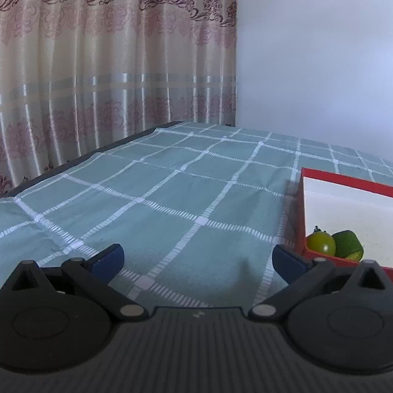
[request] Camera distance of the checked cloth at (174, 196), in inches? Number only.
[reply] 11.6
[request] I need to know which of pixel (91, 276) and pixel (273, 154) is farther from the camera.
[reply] pixel (273, 154)
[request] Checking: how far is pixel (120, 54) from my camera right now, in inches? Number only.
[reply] 28.1
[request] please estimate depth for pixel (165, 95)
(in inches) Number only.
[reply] 35.5
